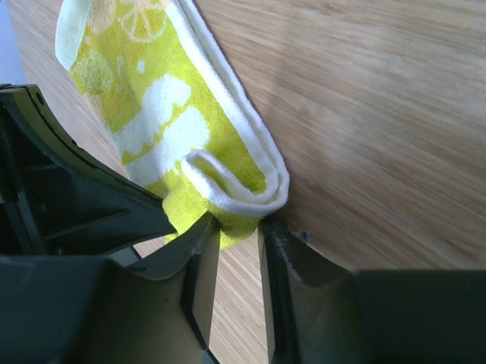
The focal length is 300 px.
Seen from the wrist camera, the towel @ <146, 61> is offset from the fingertips by 5.3 centimeters left.
